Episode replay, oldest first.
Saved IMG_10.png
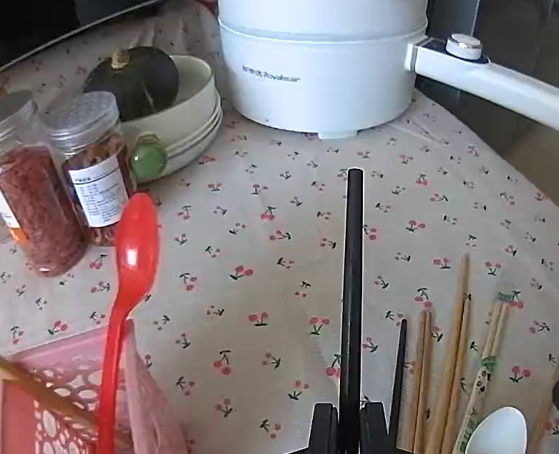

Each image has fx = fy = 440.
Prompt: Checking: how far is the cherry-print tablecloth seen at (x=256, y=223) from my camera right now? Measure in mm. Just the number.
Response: 377

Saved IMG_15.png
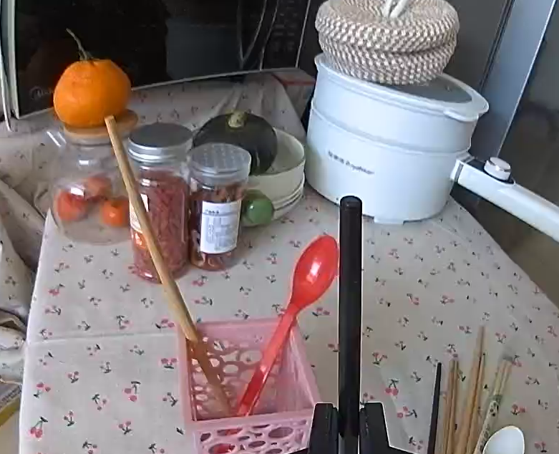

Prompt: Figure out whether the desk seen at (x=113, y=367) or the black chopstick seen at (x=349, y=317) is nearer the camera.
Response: black chopstick

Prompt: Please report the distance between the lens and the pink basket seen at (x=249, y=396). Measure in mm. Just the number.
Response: 267

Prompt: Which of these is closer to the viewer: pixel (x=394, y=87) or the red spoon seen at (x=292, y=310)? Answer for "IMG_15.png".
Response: red spoon seen at (x=292, y=310)

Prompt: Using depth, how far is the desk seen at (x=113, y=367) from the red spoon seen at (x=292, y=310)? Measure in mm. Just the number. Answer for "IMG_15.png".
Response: 178

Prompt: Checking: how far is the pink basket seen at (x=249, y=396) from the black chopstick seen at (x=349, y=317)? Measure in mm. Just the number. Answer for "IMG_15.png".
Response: 161

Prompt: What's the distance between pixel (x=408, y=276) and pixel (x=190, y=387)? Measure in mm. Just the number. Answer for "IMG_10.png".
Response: 181

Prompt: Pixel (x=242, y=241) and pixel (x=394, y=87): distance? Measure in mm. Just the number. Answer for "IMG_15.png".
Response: 252

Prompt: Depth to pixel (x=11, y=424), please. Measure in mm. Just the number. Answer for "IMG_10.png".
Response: 160

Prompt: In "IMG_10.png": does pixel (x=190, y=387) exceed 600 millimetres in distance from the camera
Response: Nope.

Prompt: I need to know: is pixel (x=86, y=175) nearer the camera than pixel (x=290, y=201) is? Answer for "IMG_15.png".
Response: Yep.

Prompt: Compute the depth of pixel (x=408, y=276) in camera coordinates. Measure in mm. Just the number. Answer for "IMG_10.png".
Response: 326

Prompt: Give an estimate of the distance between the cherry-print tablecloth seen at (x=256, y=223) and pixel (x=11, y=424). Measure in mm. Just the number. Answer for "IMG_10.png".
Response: 257

